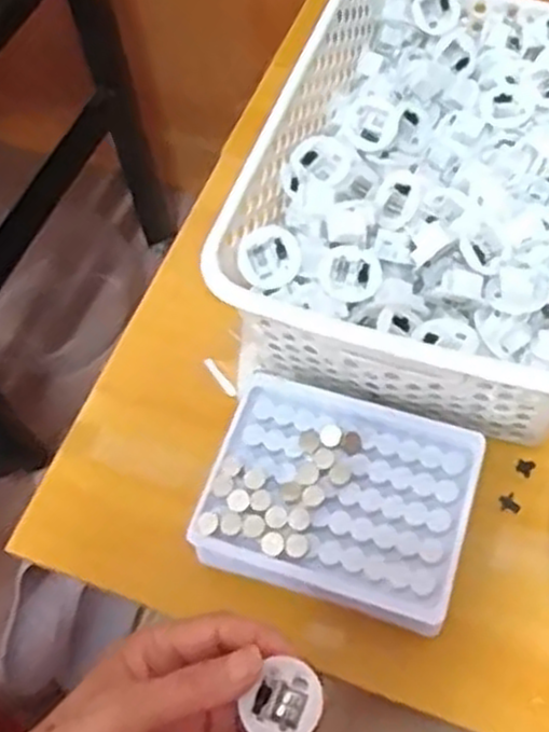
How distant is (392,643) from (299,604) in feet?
0.163

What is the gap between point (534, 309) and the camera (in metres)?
0.410

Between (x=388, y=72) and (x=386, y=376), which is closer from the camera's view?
(x=386, y=376)

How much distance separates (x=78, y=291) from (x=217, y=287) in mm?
842

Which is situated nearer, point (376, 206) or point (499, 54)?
point (376, 206)

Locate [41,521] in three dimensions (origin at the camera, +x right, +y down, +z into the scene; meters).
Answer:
(-0.128, 0.084, 0.470)

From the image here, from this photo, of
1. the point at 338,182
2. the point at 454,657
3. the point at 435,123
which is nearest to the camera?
the point at 454,657

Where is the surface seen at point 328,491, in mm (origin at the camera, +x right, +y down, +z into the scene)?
(28, 62, 420)

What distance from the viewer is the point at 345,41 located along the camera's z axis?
20.05 inches

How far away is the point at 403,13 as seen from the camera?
53.5cm

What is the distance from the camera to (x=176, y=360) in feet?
1.667

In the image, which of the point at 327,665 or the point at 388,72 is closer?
the point at 327,665

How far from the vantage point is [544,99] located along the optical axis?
1.606 ft

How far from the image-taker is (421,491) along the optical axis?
0.418 meters

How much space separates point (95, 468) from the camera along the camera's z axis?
1.592ft

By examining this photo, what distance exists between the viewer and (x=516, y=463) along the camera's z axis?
0.455 meters

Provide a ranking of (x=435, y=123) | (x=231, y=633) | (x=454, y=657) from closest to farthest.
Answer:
(x=231, y=633) → (x=454, y=657) → (x=435, y=123)

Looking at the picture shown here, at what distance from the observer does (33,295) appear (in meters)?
1.150

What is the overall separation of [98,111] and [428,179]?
51.3 cm

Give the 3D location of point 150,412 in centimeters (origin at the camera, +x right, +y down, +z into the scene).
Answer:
(-7.4, 2.7, 50.0)

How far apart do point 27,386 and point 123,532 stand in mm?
658

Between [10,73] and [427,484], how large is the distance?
924 mm

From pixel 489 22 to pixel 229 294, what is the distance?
0.290 meters
